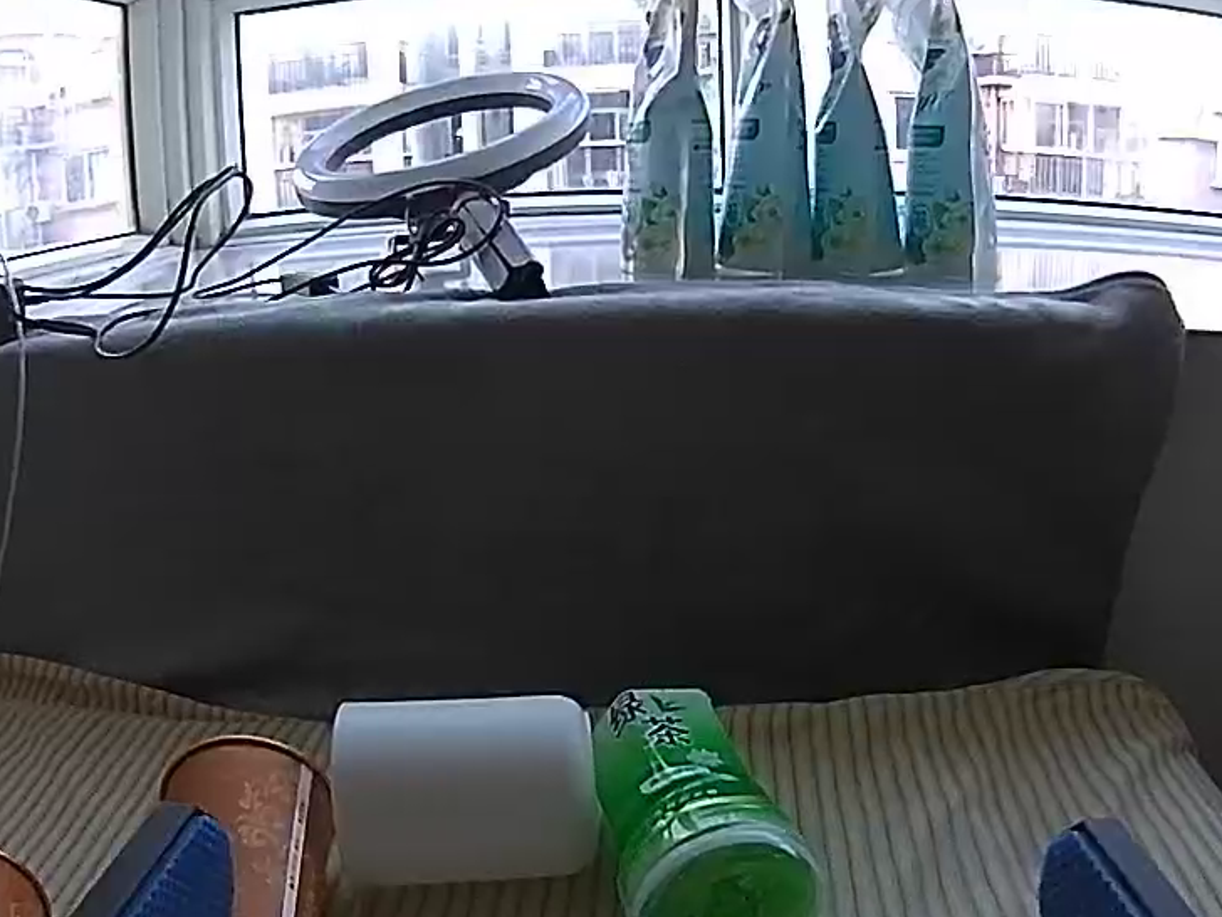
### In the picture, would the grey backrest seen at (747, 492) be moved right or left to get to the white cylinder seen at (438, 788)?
left

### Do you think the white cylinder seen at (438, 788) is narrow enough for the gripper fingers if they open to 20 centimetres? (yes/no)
yes

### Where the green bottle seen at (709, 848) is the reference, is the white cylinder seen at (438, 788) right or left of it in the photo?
left

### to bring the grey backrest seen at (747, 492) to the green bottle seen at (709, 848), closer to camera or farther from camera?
closer

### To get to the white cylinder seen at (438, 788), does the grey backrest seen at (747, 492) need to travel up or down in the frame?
down

